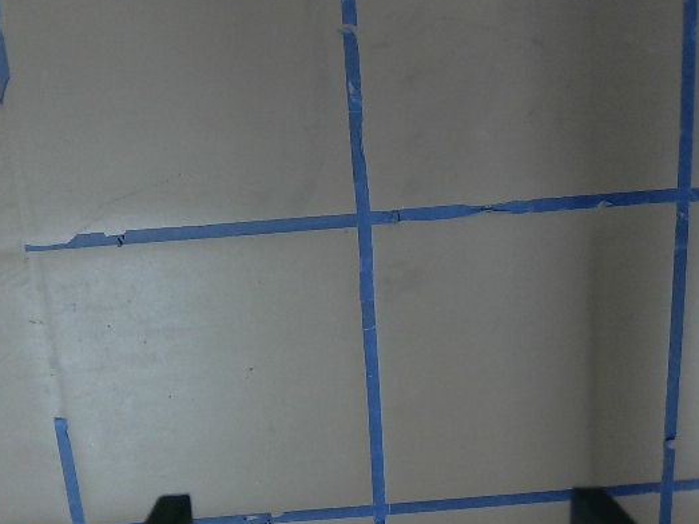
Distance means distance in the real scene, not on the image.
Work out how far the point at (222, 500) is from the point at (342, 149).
around 297mm
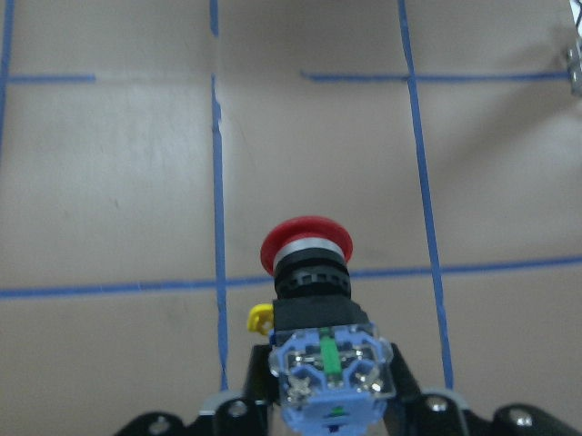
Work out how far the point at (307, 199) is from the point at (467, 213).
around 189mm
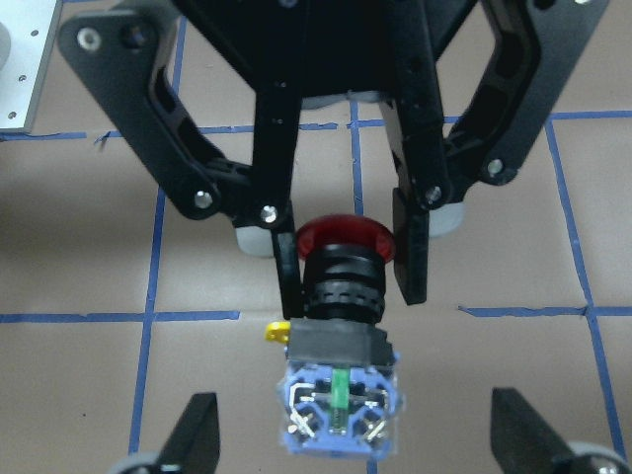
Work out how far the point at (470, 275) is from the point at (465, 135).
around 366mm
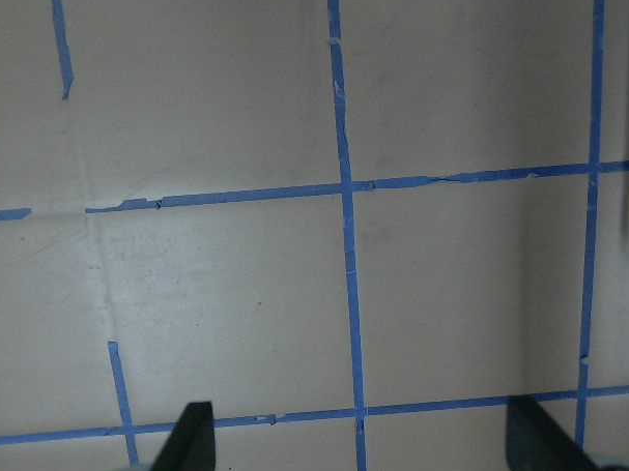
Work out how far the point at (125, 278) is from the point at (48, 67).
around 206mm
